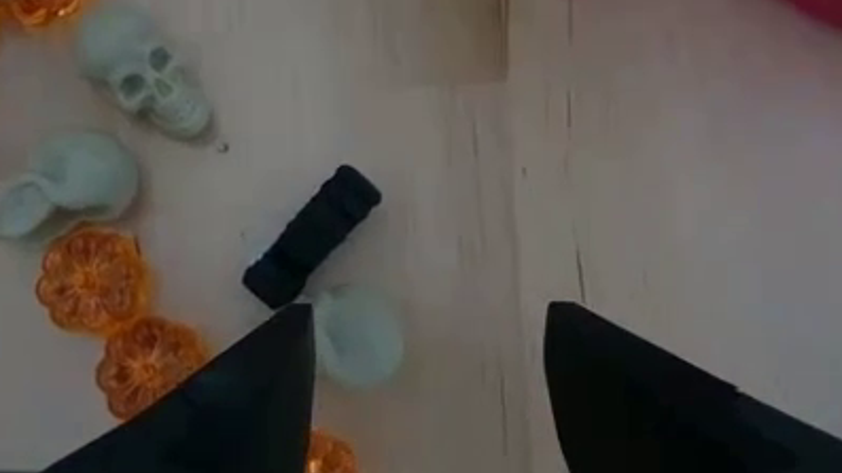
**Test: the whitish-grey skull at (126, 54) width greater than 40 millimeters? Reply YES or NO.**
NO

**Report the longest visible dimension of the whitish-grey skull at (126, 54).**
~33 millimeters

